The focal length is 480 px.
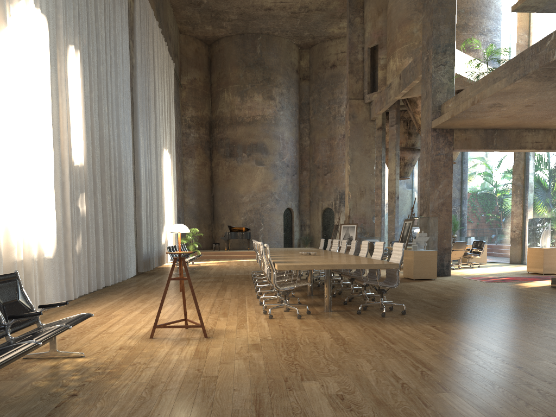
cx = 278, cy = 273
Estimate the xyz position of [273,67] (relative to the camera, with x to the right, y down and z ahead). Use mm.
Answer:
(-215, -10824, 25143)

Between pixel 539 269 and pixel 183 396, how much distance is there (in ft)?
40.8

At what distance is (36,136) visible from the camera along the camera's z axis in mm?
6673

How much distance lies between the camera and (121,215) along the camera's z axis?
448 inches

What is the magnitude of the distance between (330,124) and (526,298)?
19621 mm

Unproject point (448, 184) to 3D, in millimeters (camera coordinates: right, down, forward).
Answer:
(4473, -2323, 12499)

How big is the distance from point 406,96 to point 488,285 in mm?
8285

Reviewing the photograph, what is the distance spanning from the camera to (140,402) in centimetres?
332

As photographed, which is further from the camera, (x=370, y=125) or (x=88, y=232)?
(x=370, y=125)

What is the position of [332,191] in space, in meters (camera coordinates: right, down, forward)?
(2.97, -4.48, 26.20)

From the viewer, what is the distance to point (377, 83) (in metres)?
20.2

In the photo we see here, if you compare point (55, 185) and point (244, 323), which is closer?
point (244, 323)

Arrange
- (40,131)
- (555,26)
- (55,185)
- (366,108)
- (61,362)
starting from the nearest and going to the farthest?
(61,362)
(40,131)
(55,185)
(366,108)
(555,26)

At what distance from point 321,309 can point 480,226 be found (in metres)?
32.3

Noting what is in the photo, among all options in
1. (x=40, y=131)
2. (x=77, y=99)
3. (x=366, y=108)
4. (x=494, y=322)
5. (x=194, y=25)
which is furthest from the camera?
(x=194, y=25)

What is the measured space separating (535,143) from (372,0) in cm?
960

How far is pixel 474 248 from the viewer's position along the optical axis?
15.6 m

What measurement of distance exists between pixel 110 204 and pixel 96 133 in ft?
5.15

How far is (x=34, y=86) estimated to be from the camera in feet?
21.8

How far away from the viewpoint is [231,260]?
833 inches

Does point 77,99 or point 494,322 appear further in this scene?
point 77,99

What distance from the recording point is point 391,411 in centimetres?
310

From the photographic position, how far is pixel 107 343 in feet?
16.8
